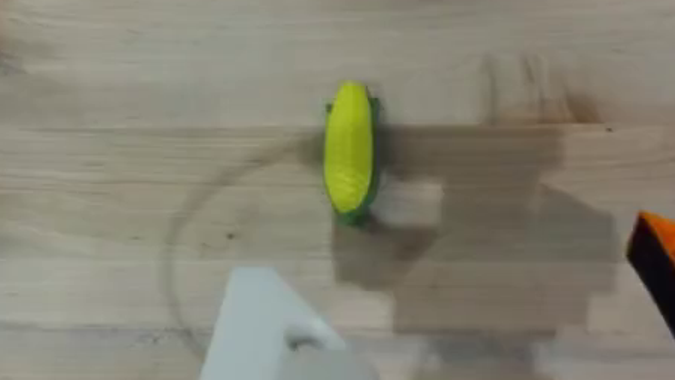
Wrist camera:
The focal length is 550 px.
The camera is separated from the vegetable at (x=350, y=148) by 35 centimeters.
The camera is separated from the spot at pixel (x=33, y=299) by 41 centimeters.
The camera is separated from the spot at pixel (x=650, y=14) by 35 centimeters.
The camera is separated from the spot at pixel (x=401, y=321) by 38 centimeters.
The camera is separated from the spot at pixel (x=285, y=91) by 38 centimeters.
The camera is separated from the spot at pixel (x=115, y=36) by 40 centimeters.
